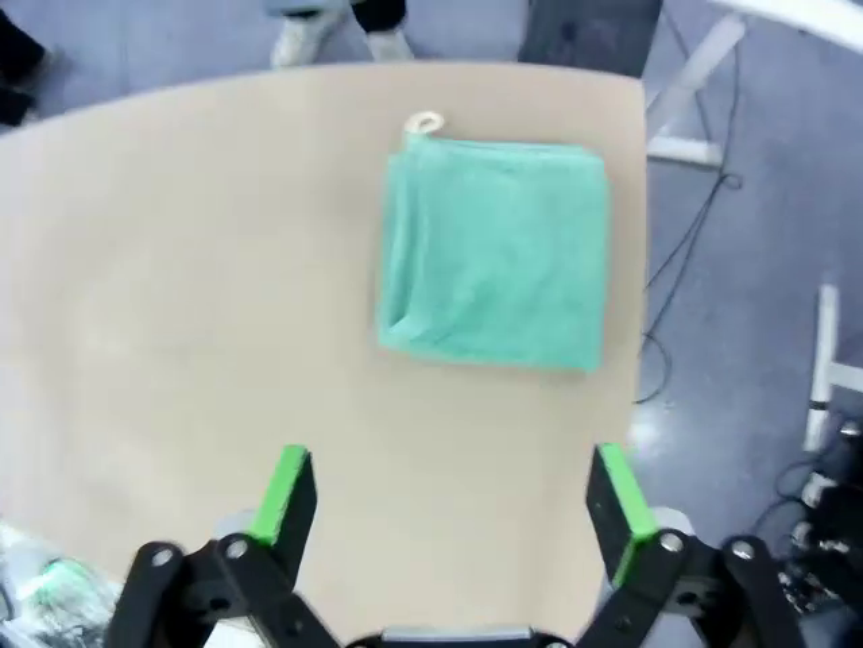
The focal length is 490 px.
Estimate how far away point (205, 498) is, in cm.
45.2
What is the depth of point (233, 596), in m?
0.086
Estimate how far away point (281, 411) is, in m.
0.432
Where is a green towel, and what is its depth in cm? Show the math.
Location: (492, 255)
Opposite edges: (383, 232), (610, 252)
Apparent size = sqrt((610 - 383)^2 + (252 - 232)^2) = 228 px
Physical size: about 18.1 cm
Distance from the camera = focal length * physical size / apparent size = 490 * 18.1 / 228 = 38.9 cm
